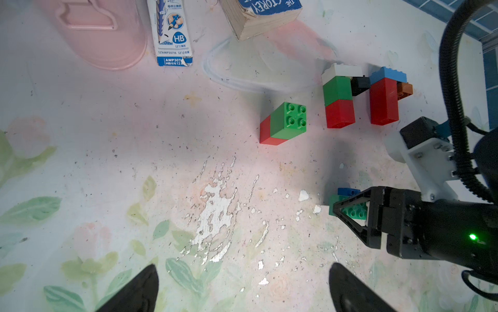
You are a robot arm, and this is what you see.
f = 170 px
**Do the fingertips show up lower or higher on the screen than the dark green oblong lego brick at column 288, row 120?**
lower

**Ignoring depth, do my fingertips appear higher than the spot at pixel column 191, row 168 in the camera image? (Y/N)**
N

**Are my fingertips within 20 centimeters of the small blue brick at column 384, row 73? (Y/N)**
N

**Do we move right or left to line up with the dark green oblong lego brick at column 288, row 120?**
right

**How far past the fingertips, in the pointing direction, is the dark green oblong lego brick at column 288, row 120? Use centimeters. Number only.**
14.9

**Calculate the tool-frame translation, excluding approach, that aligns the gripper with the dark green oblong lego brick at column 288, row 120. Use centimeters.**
5.4 right / 3.9 up

